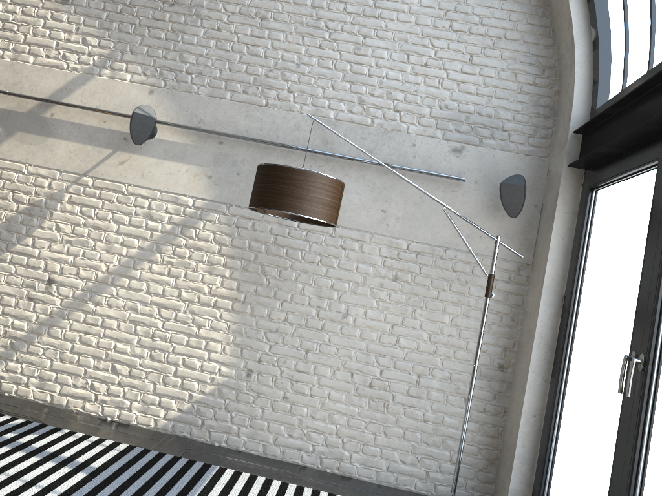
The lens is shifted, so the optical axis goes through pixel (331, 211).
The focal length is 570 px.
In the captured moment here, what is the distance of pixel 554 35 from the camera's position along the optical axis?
4.30 m

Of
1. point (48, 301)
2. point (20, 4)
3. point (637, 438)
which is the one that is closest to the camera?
point (637, 438)

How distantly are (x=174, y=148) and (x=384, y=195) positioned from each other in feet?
5.40

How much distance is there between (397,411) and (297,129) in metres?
2.19

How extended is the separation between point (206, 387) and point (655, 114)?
3343 mm

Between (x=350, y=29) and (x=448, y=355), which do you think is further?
(x=350, y=29)

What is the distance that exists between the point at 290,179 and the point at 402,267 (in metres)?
1.31

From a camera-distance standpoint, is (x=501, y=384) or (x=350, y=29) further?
(x=350, y=29)

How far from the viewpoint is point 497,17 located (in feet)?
14.2

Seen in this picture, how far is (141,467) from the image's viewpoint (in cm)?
344

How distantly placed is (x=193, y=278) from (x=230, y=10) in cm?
210

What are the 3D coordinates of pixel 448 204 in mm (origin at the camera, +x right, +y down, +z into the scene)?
(866, -47, 4200)

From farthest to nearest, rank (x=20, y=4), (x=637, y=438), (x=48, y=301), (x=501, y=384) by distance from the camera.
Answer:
(x=20, y=4) → (x=48, y=301) → (x=501, y=384) → (x=637, y=438)

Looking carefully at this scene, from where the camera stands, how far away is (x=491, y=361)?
406 centimetres

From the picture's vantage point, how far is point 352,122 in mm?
4325

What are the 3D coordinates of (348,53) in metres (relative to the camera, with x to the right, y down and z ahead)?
(0.14, -1.20, 4.39)

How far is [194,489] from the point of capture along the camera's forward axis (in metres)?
3.29

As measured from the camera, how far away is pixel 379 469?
4028 millimetres

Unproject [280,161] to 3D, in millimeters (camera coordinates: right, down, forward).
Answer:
(-383, -376, 4319)

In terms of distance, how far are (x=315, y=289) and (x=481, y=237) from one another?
127cm

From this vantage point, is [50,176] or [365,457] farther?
[50,176]

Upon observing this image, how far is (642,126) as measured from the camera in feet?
9.21

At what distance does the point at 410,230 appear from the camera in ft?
13.8
